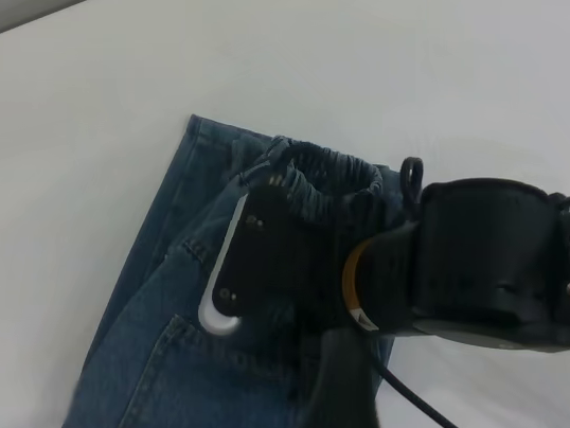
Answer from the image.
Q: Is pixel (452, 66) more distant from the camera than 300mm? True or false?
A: true
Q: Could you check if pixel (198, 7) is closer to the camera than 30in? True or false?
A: true
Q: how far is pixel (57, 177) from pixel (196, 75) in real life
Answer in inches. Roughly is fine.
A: about 5in
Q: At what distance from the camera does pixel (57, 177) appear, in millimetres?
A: about 445mm
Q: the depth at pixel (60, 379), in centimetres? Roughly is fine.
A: about 41cm
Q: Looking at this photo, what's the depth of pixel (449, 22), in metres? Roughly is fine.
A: about 0.56m
